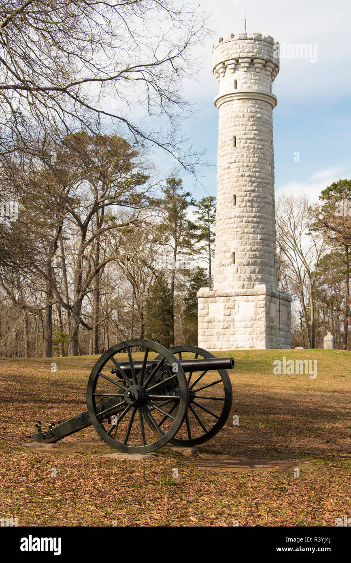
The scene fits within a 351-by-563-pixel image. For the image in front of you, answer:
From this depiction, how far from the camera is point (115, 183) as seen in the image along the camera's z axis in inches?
778

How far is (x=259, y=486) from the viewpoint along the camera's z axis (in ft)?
16.8

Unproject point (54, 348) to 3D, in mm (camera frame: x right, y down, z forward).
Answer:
(-8716, 4870, 37344)

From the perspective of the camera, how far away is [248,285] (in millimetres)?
23016

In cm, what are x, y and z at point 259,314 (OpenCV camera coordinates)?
(366, 144, 2255)

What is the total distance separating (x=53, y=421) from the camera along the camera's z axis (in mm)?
8383

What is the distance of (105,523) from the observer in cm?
388

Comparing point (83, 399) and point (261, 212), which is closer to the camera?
point (83, 399)

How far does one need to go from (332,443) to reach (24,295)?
979 centimetres

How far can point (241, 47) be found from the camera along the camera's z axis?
78.0 feet

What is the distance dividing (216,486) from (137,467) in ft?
3.02

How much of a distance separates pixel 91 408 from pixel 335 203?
34533 millimetres

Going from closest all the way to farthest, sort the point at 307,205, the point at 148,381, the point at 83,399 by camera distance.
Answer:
1. the point at 148,381
2. the point at 83,399
3. the point at 307,205

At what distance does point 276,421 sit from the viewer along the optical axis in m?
9.68

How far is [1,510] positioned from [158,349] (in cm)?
219

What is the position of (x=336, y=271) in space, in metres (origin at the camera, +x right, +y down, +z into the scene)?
(12.87, -0.76, 41.38)

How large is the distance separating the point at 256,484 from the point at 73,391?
6926mm

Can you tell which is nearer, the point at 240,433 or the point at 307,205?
the point at 240,433

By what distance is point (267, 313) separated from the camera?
888 inches

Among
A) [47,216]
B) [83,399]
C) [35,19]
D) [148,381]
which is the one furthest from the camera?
[47,216]

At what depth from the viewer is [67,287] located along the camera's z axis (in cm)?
2456

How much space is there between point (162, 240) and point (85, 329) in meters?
8.04

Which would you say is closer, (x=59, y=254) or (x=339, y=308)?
(x=59, y=254)
